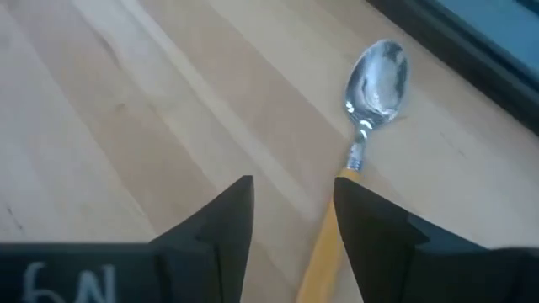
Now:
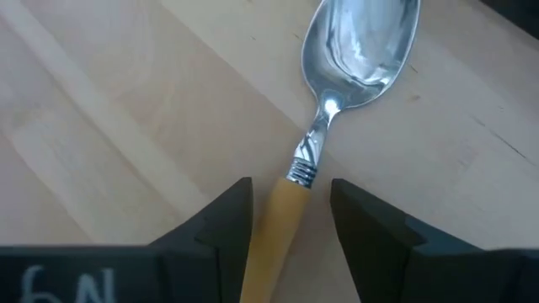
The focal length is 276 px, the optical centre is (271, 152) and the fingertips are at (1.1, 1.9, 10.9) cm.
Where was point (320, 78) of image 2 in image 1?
[357, 110]
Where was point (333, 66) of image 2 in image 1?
[365, 103]
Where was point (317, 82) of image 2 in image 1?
[355, 112]
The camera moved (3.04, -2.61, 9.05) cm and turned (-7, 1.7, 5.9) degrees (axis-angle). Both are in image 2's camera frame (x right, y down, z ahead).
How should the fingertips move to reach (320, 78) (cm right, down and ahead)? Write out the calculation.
Match in image 1: (357, 110)
Lens distortion: small, but there's too little parallax to triangulate reliably
Depth by eye ≈ 10.7 cm
Right of the camera = (x - centre x) × depth / focal length = (320 - 271) × 10.7 / 276 = 1.9 cm
Down from the camera = (y - centre y) × depth / focal length = (78 - 152) × 10.7 / 276 = -2.9 cm
Offset = (right, down, depth) - fingertips = (1.9, -2.9, 10.7) - (1.1, 1.9, 10.9) = (0.8, -4.8, -0.2) cm
Is that point where the fingertips would close? no
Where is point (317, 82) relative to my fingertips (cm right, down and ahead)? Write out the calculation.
Match in image 1: (355, 112)
Lens distortion: small, but there's too little parallax to triangulate reliably
Depth by eye ≈ 10.7 cm
Right of the camera = (x - centre x) × depth / focal length = (317 - 271) × 10.7 / 276 = 1.8 cm
Down from the camera = (y - centre y) × depth / focal length = (82 - 152) × 10.7 / 276 = -2.7 cm
Offset = (right, down, depth) - fingertips = (1.8, -2.7, 10.7) - (1.1, 1.9, 10.9) = (0.7, -4.6, -0.2) cm
Is that point where the fingertips would close? no
